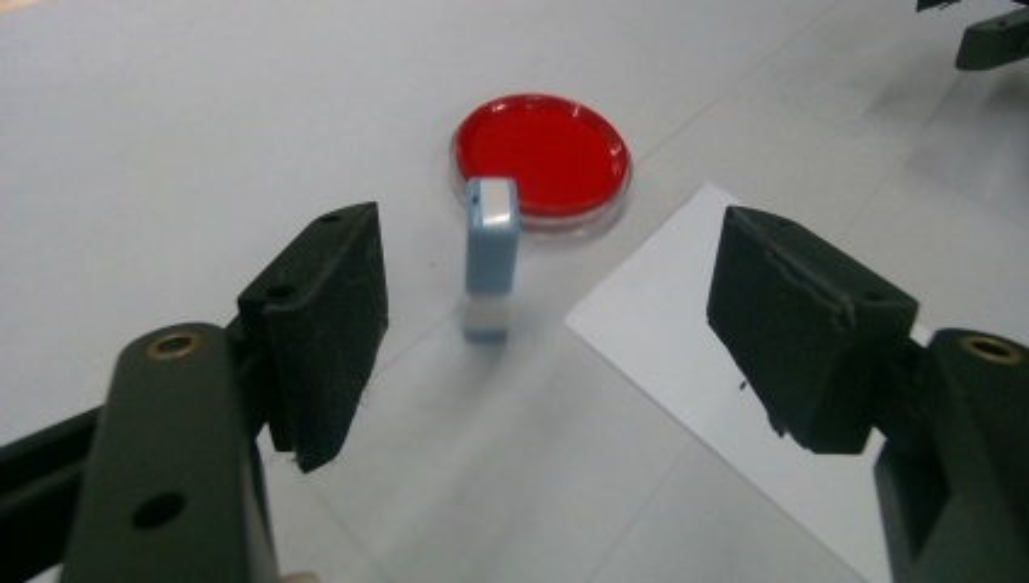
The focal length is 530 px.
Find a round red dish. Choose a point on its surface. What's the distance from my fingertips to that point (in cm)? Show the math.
Where the fingertips would meet: at (537, 268), depth ≈ 10.8 cm
Round red dish: at (535, 139), depth ≈ 23.3 cm
Ahead = object depth - fingertip depth = 23.3 - 10.8 = 12.5 cm
Right of the fingertips ≈ 0.4 cm
Down from the fingertips ≈ -6.3 cm
Total distance = sqrt(ahead^2 + right^2 + down^2) = sqrt(12.5^2 + 0.4^2 + (-6.3)^2) = 14.0 cm
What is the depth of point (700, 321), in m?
0.202
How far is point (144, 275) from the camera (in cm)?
19.0
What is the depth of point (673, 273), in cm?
21.4
